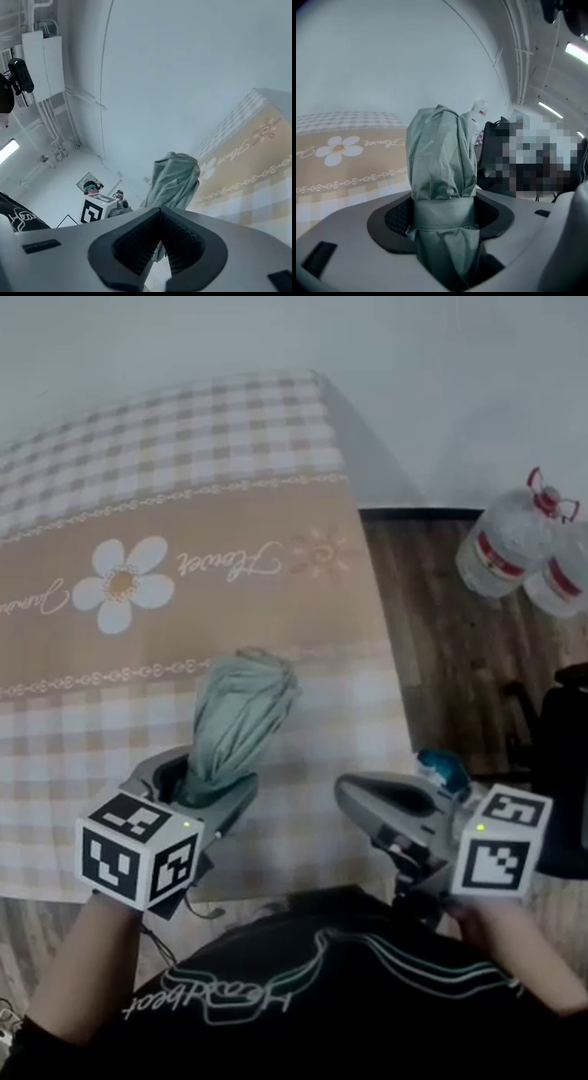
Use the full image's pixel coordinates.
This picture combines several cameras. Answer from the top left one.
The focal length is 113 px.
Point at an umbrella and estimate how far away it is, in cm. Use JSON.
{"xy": [173, 179], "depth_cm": 18.8}
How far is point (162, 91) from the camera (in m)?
0.832
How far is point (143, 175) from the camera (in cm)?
176.1
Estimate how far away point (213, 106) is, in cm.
72.8
